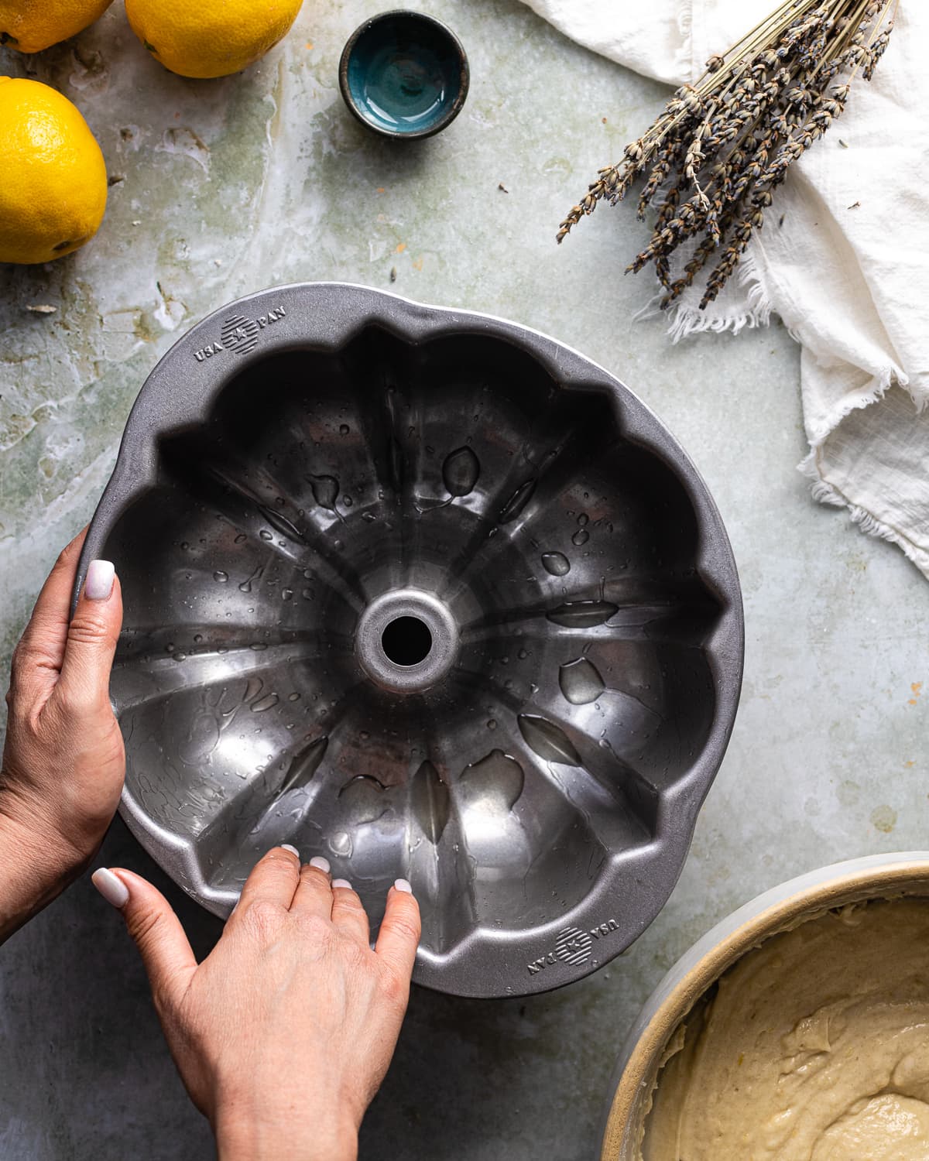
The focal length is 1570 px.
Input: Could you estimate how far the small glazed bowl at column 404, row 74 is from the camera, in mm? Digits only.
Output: 590
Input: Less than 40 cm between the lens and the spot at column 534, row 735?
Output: nope
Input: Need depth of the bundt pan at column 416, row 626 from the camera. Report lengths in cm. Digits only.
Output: 60
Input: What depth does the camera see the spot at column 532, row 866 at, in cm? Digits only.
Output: 56
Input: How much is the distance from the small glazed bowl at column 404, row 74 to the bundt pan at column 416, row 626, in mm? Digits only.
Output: 207
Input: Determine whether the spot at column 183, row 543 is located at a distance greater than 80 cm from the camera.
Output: nope
